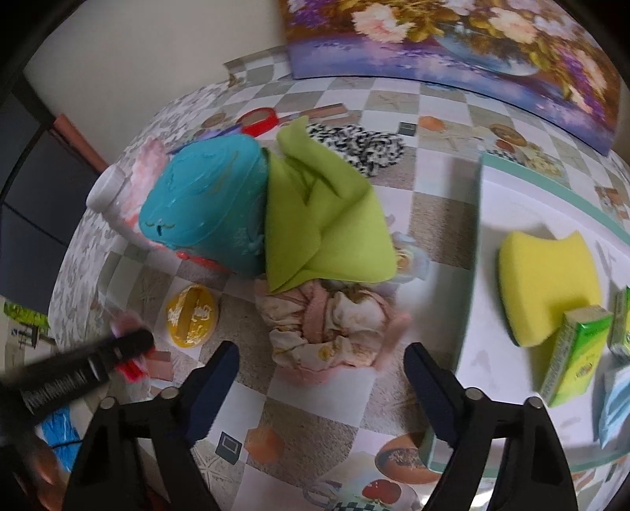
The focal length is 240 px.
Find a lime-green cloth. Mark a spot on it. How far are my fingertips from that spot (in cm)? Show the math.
Where the fingertips would meet: pixel (321, 343), depth ≈ 12.9 cm
Lime-green cloth: pixel (325, 222), depth ≈ 17.1 cm
Forward = object depth - fingertip depth = 17.1 - 12.9 = 4.2 cm
Right of the fingertips ≈ 0.3 cm
Down from the fingertips ≈ -7.5 cm
Total distance = √(forward² + right² + down²) = √(4.2² + 0.3² + (-7.5)²) = 8.6 cm
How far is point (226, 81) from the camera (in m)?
0.40
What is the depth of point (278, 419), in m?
0.14
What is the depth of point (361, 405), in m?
0.14
